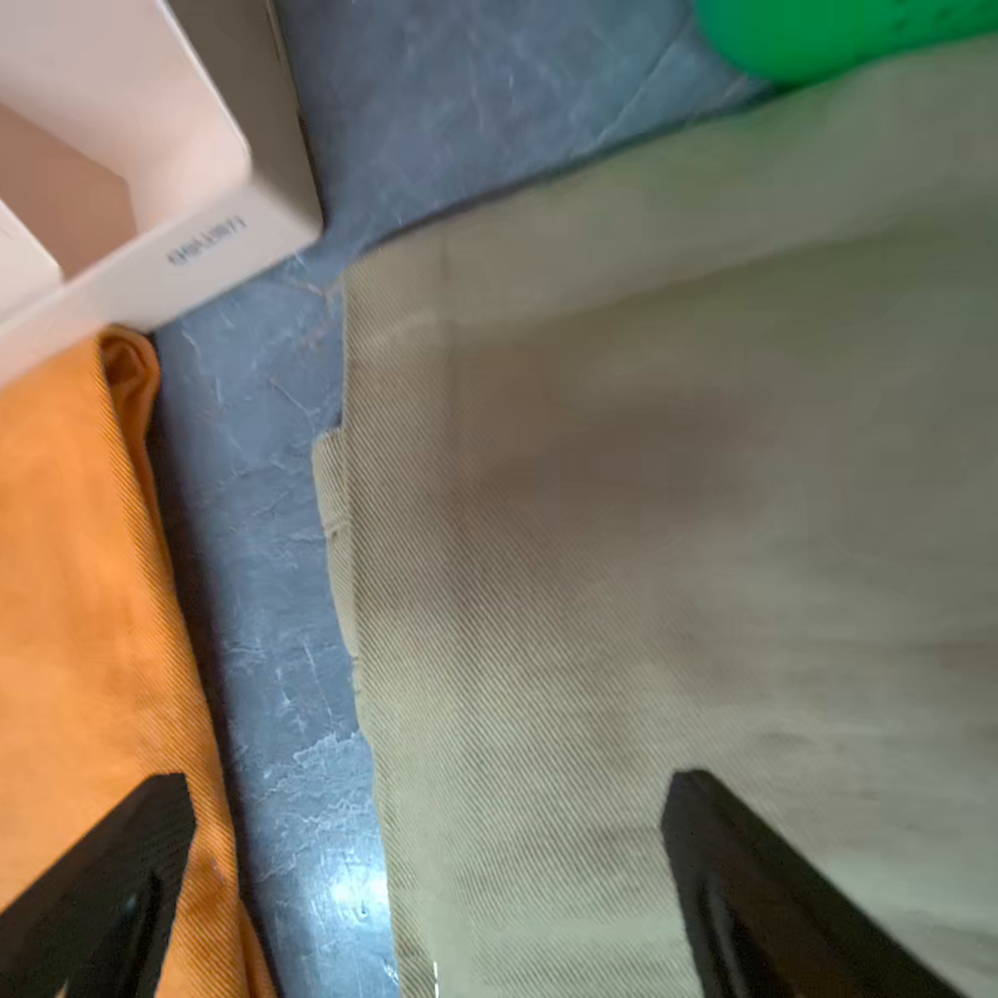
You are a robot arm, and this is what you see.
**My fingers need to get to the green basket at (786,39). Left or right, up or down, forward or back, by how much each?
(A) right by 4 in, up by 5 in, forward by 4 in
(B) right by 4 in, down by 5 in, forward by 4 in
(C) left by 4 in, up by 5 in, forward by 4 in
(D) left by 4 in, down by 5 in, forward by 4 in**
A

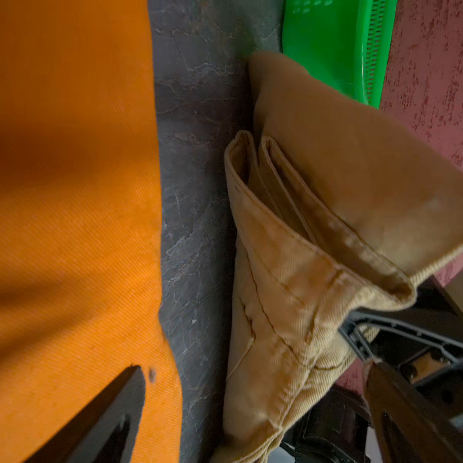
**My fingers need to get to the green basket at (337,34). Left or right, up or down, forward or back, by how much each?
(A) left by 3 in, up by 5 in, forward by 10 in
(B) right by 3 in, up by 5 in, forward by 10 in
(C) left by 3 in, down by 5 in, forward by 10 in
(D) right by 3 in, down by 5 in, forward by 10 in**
B

